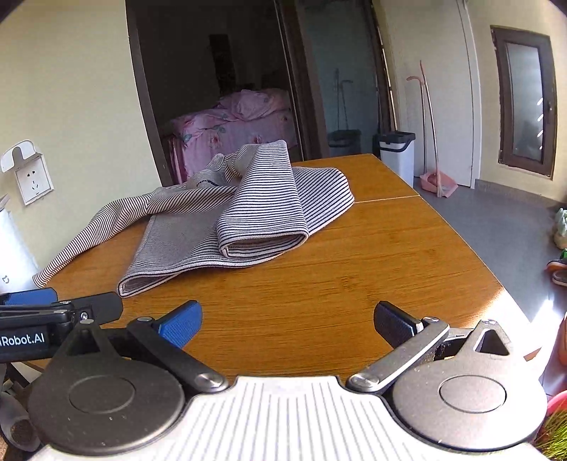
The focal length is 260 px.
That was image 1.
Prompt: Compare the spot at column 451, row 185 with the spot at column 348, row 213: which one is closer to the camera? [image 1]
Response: The spot at column 348, row 213.

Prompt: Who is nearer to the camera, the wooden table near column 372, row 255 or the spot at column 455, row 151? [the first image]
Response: The wooden table near column 372, row 255.

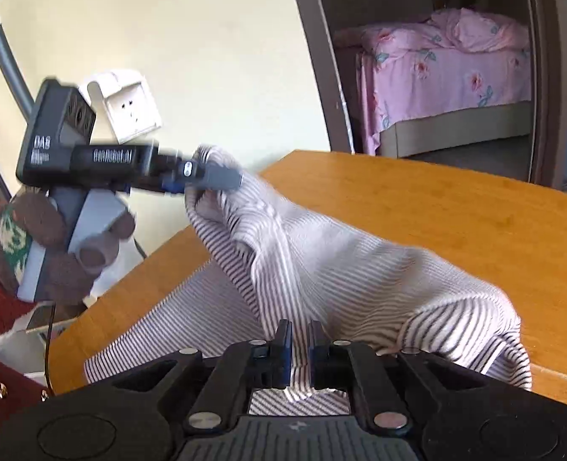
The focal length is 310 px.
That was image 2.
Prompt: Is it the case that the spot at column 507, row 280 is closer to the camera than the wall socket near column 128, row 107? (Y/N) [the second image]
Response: Y.

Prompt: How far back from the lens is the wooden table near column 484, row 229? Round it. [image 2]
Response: 0.3 meters.

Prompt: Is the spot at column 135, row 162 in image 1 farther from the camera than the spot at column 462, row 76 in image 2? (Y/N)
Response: N.

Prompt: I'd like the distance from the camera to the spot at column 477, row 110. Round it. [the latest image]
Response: 1.3 meters.

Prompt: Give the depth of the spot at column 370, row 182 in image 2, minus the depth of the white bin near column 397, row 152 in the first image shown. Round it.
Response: -1.0 meters.

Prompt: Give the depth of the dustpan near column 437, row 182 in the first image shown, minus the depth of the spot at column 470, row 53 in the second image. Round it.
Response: 0.4 meters.

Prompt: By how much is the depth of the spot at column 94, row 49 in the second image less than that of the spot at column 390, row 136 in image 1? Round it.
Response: 1.0 meters.

